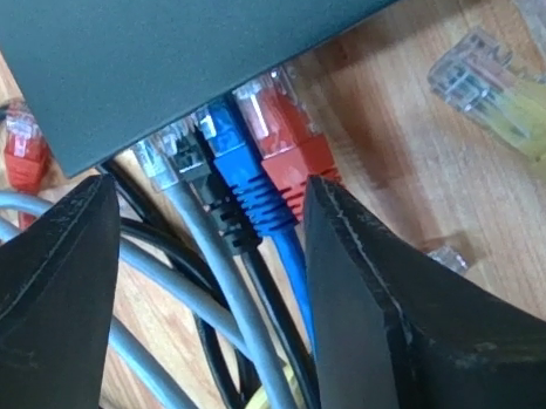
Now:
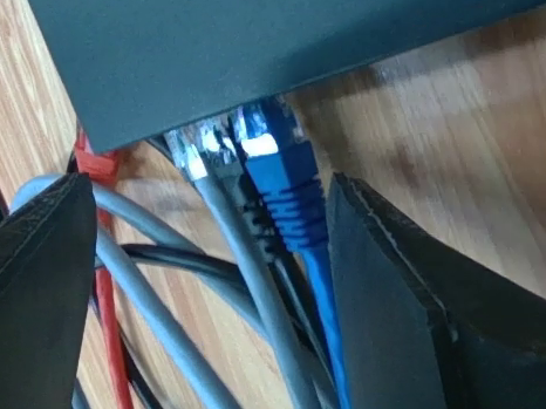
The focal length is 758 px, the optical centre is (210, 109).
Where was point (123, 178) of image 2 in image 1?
hidden
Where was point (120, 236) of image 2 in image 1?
hidden
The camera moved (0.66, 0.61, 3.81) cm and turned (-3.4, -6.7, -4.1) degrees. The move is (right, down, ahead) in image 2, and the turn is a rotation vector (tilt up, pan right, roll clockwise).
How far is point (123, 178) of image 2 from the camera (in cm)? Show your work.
Match in image 1: hidden, so can't triangulate
Depth ≈ 24.9 cm
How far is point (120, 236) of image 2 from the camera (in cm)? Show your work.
Match in image 1: hidden, so can't triangulate
Depth ≈ 25.9 cm
